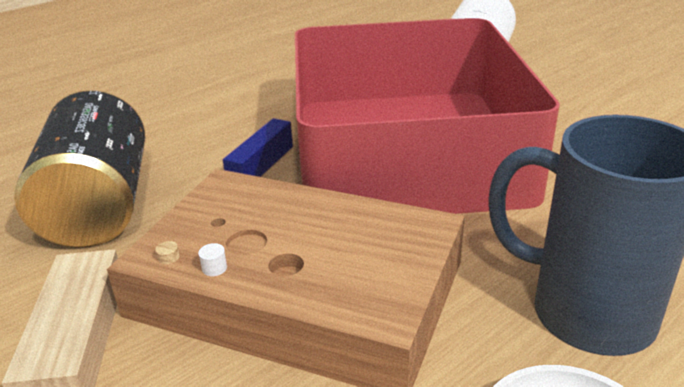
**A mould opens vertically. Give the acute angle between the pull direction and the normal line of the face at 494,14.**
34 deg

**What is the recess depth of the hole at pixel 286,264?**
0.4 inches

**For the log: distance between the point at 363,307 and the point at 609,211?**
5.1 inches

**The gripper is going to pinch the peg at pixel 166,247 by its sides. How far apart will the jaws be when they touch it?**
0.5 inches

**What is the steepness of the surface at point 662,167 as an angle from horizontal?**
90 deg

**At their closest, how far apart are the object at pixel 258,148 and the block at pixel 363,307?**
1.2 inches

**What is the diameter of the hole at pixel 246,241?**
1.0 inches

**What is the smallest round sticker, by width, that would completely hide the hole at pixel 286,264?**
0.8 inches

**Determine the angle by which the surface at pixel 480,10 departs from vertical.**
84 deg

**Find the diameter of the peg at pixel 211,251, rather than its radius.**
0.5 inches

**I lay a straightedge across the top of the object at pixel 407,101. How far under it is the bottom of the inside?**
2.9 inches

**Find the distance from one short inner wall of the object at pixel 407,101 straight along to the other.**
7.8 inches

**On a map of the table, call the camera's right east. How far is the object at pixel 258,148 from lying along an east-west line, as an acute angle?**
65 deg

